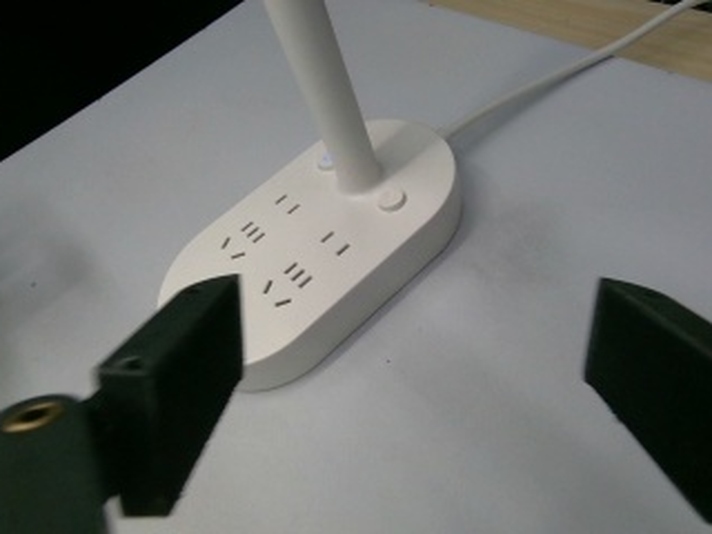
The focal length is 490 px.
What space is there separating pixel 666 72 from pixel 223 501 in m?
0.339

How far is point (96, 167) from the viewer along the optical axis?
1.324 feet

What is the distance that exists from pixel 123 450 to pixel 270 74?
394mm

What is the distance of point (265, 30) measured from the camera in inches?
18.16

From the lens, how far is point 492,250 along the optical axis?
250 millimetres

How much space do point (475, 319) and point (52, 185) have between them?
14.54 inches

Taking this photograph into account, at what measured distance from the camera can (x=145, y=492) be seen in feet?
0.227

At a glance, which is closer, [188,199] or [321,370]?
[321,370]

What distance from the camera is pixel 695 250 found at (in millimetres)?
217

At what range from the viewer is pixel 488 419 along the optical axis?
0.202 m

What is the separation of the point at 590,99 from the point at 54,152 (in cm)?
44.1

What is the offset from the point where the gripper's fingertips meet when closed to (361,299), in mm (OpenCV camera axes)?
(-8, 9, 121)

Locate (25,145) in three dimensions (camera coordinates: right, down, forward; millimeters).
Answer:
(-347, -128, 512)

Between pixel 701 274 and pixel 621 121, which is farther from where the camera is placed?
pixel 621 121

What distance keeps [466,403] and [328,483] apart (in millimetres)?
68

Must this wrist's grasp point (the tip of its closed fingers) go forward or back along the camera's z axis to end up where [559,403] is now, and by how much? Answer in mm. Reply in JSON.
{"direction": "forward", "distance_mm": 85}

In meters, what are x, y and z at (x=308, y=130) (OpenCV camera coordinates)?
(-0.034, -0.099, 0.352)

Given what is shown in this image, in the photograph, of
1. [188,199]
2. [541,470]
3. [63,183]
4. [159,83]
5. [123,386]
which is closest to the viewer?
[123,386]

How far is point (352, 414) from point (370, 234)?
8.6cm

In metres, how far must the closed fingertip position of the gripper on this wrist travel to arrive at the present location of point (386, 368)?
0.125

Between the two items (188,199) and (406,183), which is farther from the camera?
(188,199)

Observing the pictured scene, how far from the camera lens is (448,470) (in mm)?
196

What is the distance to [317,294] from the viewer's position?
0.227m

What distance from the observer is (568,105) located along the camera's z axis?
29.4 cm

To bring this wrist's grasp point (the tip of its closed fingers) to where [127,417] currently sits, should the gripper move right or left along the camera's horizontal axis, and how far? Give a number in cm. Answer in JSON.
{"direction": "left", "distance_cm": 4.3}

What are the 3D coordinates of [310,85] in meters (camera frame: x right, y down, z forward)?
(-0.019, -0.077, 0.205)

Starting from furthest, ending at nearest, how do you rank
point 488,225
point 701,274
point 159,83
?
point 159,83, point 488,225, point 701,274
